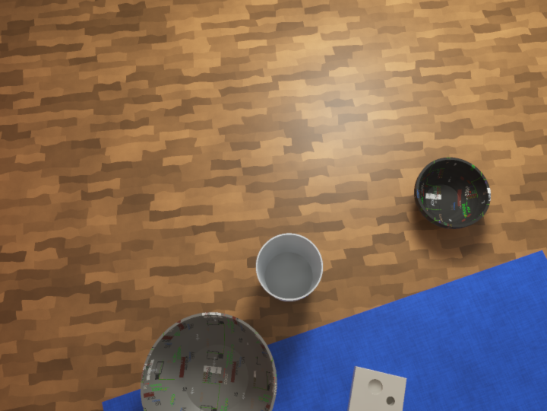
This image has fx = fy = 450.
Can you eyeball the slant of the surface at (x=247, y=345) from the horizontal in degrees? 48 deg
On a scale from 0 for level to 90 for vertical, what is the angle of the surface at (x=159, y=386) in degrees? 58 deg
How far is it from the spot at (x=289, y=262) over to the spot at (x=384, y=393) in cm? 21 centimetres
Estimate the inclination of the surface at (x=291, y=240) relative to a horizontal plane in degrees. 87 deg
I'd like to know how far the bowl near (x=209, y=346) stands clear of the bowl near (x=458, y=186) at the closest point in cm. 27 centimetres
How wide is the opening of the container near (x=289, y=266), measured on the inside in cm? 8 centimetres
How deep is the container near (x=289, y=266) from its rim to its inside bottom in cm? 9 centimetres
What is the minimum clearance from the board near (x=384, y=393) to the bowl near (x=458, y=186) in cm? 20 centimetres
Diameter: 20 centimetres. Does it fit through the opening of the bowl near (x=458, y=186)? no
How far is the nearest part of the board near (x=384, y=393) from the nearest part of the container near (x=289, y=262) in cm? 11 centimetres
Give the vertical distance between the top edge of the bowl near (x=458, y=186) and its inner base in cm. 4 centimetres
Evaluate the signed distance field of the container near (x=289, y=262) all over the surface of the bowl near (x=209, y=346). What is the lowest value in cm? 4 centimetres
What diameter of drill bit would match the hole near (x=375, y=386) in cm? 2 centimetres
